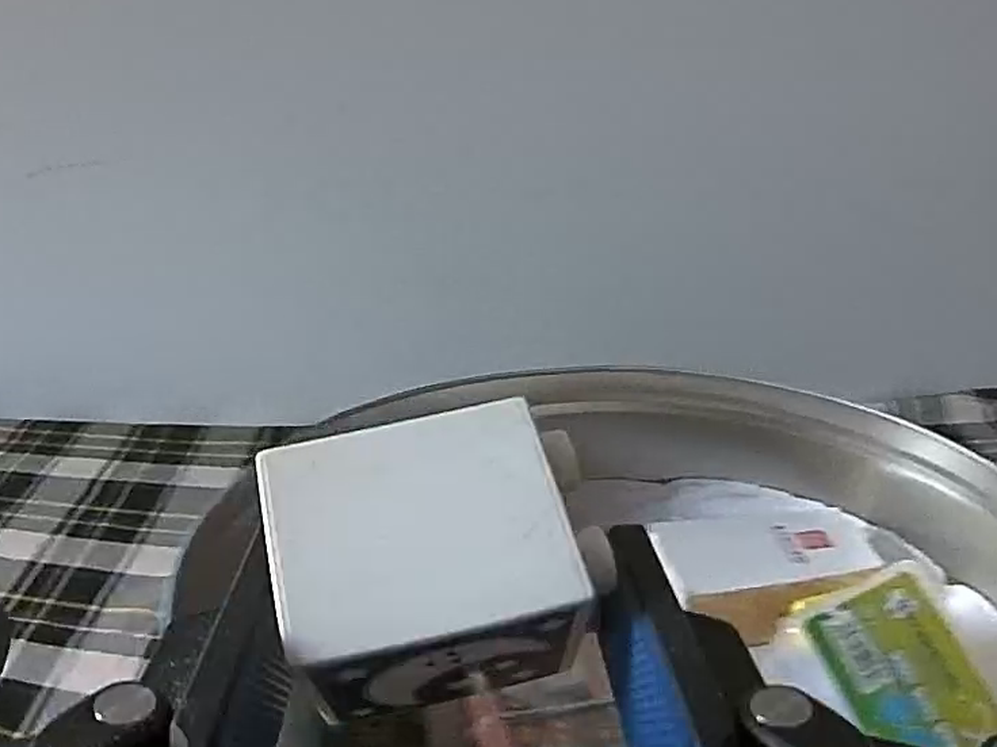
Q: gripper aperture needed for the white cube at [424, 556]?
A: The white cube at [424, 556]: about 4cm.
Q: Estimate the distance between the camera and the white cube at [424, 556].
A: 10cm, roughly.
